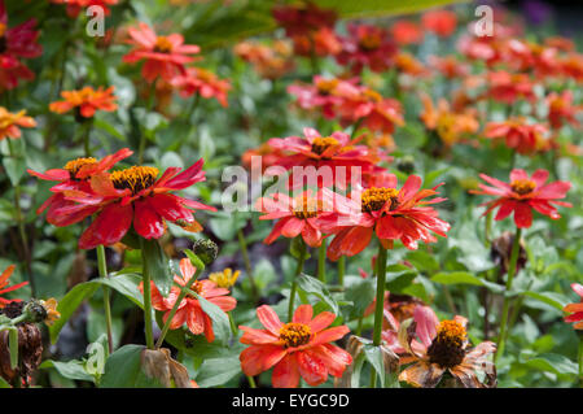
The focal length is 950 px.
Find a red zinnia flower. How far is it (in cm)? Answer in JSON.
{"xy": [135, 204], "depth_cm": 42.7}
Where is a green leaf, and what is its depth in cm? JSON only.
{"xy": [88, 292], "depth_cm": 46.9}
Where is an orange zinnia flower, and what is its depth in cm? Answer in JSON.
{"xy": [294, 348], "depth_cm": 43.2}
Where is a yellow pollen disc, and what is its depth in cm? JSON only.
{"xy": [135, 178], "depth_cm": 43.3}
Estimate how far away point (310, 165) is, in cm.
52.4
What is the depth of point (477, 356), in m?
0.484
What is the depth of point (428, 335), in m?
0.490
